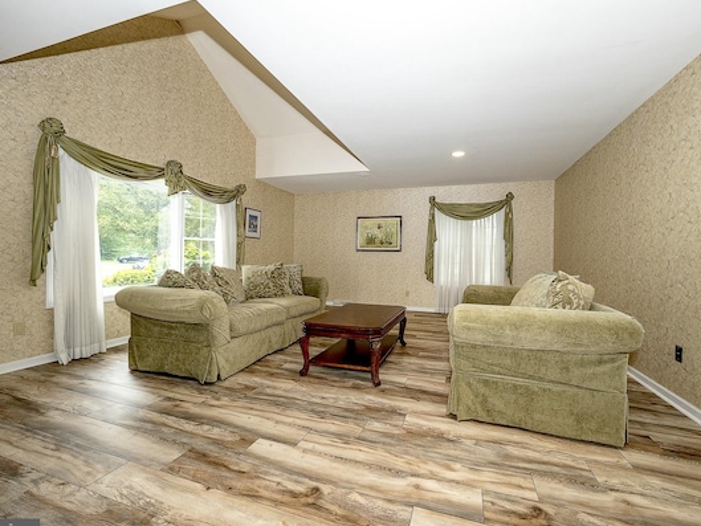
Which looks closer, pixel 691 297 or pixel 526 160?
pixel 691 297

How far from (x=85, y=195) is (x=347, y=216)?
3934 millimetres

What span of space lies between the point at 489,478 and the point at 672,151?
8.29ft

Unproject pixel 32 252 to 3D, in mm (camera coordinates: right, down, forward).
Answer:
(-2590, -85, 2773)

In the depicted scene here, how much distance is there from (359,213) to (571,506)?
534 cm

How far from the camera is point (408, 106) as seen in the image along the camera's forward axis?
2.71 m

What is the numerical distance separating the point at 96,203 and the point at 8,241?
689 millimetres

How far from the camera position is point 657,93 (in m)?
2.24

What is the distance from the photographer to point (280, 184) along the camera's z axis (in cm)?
570

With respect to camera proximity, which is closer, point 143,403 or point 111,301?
point 143,403

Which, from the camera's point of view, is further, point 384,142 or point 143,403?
point 384,142

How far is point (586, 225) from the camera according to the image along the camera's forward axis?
3.57 meters

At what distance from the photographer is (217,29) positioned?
3833mm

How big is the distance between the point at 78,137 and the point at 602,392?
4517mm

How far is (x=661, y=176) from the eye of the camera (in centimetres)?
216

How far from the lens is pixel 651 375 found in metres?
2.25

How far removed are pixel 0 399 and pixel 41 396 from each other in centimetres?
21

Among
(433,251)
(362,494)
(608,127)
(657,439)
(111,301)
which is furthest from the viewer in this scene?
(433,251)

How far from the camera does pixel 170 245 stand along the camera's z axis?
160 inches

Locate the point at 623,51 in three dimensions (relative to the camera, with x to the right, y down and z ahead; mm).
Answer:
(1714, -1325, 1843)

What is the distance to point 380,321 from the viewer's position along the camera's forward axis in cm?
265

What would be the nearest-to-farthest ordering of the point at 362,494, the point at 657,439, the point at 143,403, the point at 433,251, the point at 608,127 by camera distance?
the point at 362,494 < the point at 657,439 < the point at 143,403 < the point at 608,127 < the point at 433,251

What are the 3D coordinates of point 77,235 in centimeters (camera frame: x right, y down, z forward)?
(-248, -25, 306)
